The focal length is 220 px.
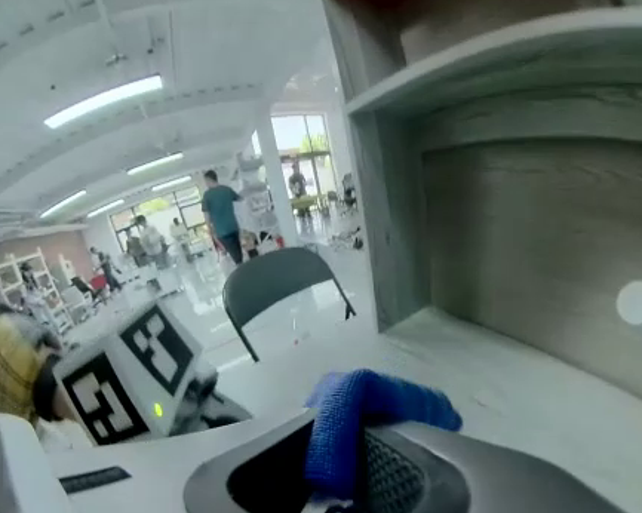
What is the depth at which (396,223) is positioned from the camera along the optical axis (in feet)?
1.07

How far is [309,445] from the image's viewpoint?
0.07 meters

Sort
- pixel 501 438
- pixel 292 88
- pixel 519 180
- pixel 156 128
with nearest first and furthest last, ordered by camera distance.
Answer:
1. pixel 501 438
2. pixel 519 180
3. pixel 156 128
4. pixel 292 88

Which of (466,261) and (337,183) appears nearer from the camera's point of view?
(466,261)

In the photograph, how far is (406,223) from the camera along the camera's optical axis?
334 millimetres

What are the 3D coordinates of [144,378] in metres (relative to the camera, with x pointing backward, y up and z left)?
(-0.089, -0.060, 0.094)

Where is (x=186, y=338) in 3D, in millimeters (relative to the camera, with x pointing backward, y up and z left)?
(-149, -60, 104)

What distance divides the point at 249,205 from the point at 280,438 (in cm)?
414.5

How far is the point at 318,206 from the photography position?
170.00 inches

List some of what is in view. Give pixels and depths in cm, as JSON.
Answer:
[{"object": "cloth", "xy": [349, 420], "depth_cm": 7.6}]

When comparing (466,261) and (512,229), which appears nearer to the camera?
(512,229)

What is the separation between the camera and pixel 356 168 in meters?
0.28

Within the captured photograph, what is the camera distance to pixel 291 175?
4.10m

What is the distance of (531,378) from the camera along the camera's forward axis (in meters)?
0.18

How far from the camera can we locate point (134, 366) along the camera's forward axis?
87 millimetres

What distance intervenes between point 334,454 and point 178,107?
3942 mm

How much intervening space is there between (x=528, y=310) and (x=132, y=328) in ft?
1.36

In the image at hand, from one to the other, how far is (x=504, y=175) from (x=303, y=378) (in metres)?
0.38
